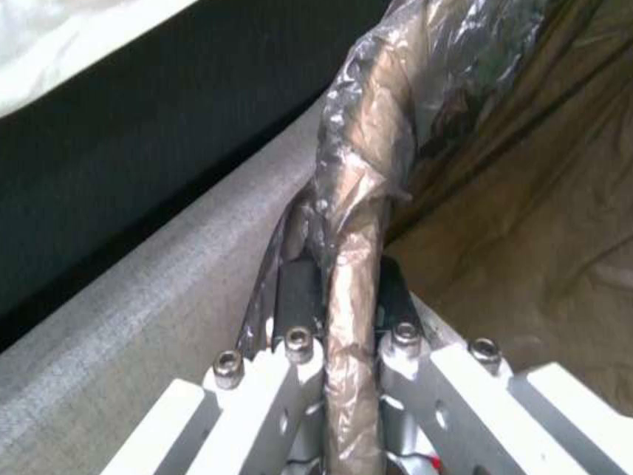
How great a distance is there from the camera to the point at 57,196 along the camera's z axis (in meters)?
0.218

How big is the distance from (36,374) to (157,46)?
17.9 cm

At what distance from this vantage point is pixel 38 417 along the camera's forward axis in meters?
0.216

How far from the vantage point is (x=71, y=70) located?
0.179 meters

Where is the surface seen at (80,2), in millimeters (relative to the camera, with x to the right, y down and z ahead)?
(-118, -88, 172)

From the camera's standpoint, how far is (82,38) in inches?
7.01

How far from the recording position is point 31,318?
235 mm

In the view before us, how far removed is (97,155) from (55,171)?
2.4 cm

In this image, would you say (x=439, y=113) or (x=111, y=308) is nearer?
(x=439, y=113)

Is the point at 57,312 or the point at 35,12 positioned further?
the point at 57,312

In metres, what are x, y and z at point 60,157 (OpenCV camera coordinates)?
(-0.155, -0.036, 0.210)

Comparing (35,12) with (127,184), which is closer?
(35,12)

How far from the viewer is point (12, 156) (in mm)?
192

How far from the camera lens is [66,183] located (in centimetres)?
21.8

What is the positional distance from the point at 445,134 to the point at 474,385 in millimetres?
75

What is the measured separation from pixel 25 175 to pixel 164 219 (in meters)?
0.099

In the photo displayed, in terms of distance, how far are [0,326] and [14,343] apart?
0.050ft

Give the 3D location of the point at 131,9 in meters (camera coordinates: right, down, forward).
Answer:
(-0.100, -0.092, 0.188)

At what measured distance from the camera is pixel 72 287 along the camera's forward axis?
0.815 feet

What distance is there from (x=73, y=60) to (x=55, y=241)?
0.097 meters

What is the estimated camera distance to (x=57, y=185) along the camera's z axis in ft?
0.704
